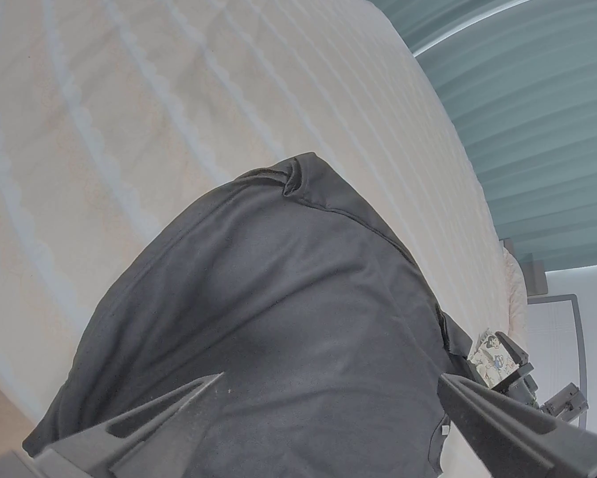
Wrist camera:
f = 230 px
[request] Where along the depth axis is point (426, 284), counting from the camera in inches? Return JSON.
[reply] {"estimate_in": 14.3}
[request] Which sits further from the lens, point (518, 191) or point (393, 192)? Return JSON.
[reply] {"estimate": "point (518, 191)"}
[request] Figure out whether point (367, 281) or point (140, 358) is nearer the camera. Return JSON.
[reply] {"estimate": "point (140, 358)"}
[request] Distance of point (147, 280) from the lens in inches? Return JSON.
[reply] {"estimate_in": 5.9}
